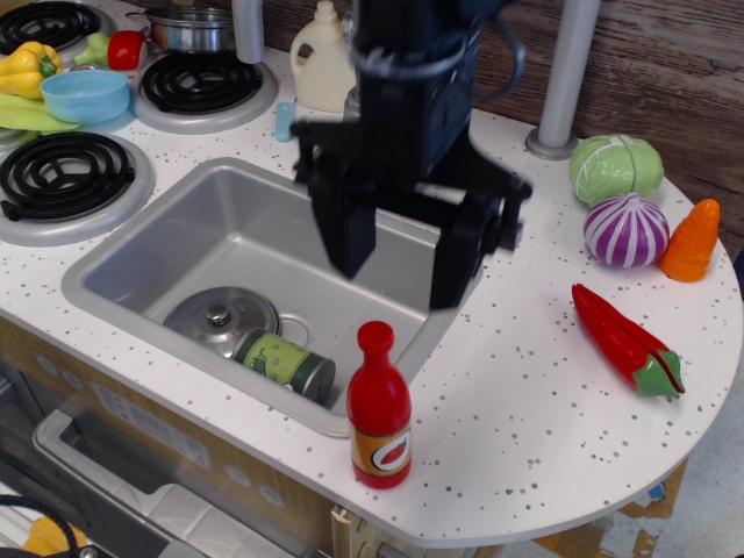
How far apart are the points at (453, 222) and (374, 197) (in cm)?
4.0
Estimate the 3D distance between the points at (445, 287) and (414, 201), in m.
0.038
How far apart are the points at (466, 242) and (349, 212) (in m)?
0.059
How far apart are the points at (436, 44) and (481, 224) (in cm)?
7.1
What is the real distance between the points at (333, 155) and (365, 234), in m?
0.047
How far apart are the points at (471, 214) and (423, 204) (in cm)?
2.2
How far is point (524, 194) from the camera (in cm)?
25.7
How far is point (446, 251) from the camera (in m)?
0.278
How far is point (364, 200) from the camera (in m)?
0.296
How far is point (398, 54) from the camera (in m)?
0.235
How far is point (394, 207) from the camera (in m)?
0.290
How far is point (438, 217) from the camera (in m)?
0.282
